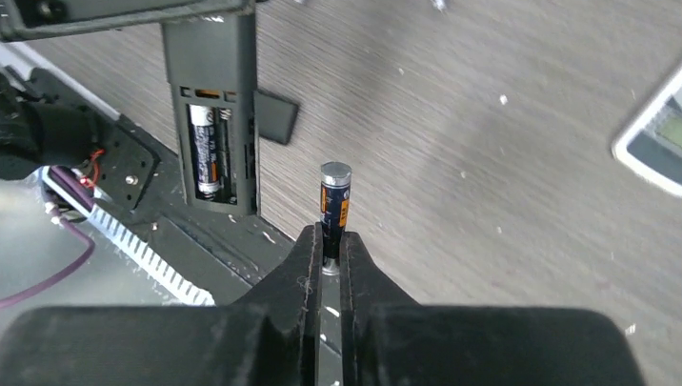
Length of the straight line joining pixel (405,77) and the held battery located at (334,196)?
0.222 metres

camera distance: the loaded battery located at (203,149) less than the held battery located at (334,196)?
No

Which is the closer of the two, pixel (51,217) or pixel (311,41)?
Pixel (311,41)

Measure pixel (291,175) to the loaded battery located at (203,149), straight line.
0.187 metres

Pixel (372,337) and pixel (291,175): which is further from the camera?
Pixel (291,175)

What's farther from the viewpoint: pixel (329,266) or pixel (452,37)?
Pixel (452,37)

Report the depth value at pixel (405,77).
0.325 metres

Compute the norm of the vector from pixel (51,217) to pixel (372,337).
0.555 metres

